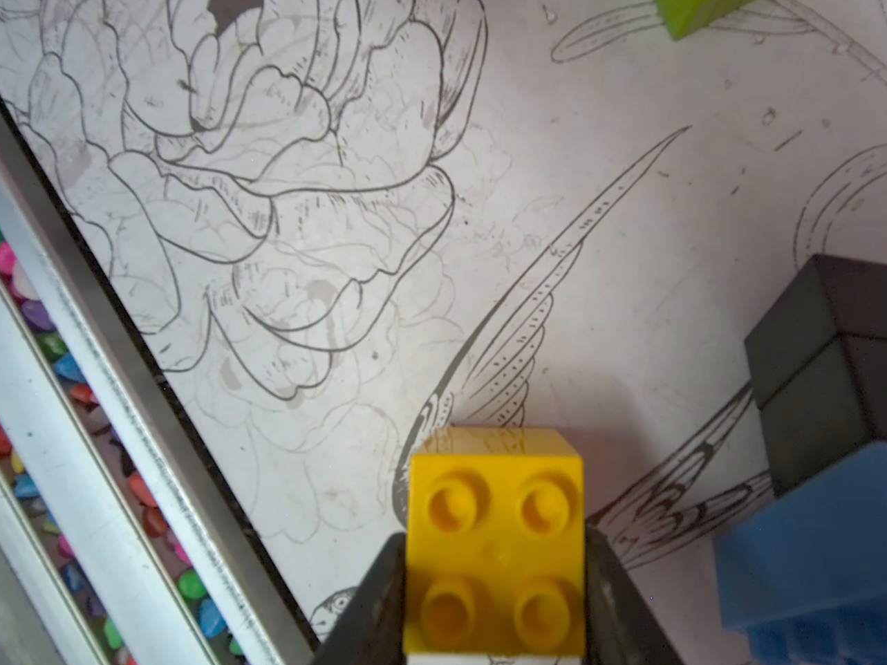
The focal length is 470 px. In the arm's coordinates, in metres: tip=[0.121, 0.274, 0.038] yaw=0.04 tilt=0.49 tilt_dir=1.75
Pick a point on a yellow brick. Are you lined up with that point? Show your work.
Yellow brick: pixel (492, 499)
Spot straight below the gripper: (496, 561)
Offset right in the picture ≈ 0.001 m
Offset up in the picture ≈ 0.015 m
Picture right, in the arm's axes = (cos(yaw), sin(yaw)) = (cos(0.04), sin(0.04)) = (0.999, 0.040)
Picture up, in the arm's axes = (-sin(yaw), cos(yaw)) = (-0.040, 0.999)
Move = offset right × picture right + offset up × picture up = 0.001 × (0.999, 0.040) + 0.015 × (-0.040, 0.999) = (0.000, 0.015) m
Target = tip + move = (0.121, 0.274) + (0.000, 0.015) = (0.121, 0.289) m
Distance to move = √(0.000² + 0.015²) = 0.015 m
Lined up (within 0.02 m)? 0.015 < 0.02, so yes
